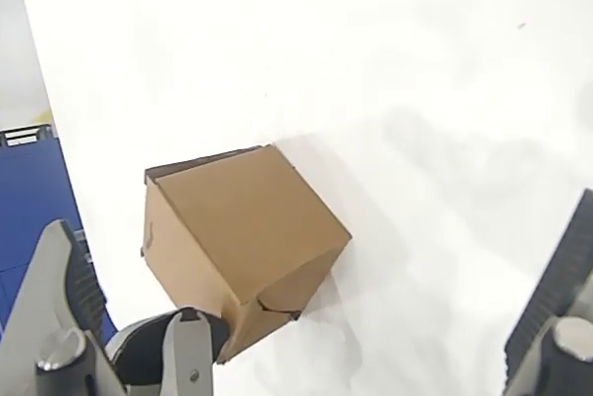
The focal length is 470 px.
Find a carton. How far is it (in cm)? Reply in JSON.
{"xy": [236, 246], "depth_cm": 23.5}
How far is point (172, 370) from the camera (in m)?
0.217
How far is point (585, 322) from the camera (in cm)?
7.5
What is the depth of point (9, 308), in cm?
120.2
